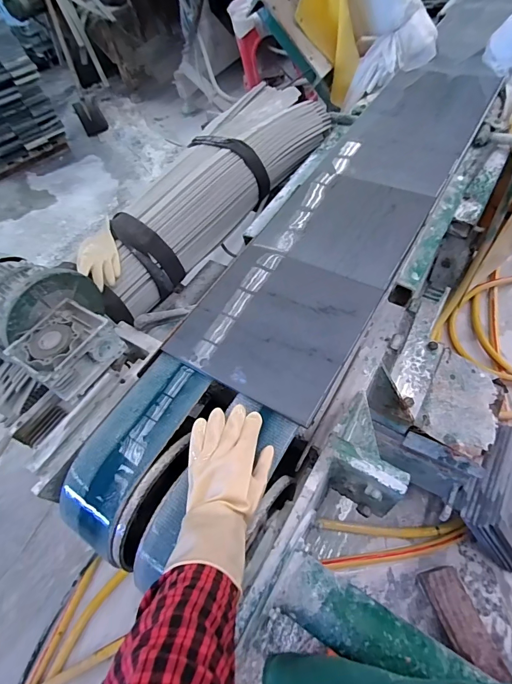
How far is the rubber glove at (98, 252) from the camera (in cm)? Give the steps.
Edge pixels: (102, 225), (102, 291)
Actual span ≈ 16.7 cm
Span in the image = 291 - 225 = 66 px
Focal length ≈ 370 px
Distance = focal length · actual span / span in the image = 370 · 16.7 / 66 = 93.6 cm
